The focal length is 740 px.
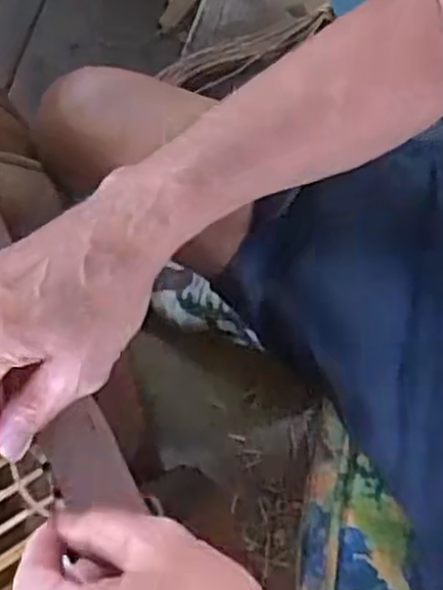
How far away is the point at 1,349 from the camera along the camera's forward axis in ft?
1.12

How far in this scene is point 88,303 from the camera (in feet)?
1.16

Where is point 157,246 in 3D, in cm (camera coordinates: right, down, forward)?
(-3.2, -2.4, 35.8)

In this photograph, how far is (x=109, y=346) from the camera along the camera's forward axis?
36.5 centimetres

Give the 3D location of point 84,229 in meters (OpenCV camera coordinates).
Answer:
(-0.067, -0.033, 0.358)

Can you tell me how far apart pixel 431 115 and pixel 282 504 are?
0.61 m

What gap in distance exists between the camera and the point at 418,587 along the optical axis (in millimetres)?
512

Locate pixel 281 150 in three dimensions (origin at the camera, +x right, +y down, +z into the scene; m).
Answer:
(0.031, -0.075, 0.380)

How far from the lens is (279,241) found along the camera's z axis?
49.8cm

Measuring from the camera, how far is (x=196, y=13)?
3.219 feet

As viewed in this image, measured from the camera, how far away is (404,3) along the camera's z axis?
390 millimetres

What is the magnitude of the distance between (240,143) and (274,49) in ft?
2.07

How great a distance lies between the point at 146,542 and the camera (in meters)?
0.35

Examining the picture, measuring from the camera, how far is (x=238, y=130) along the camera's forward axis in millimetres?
378
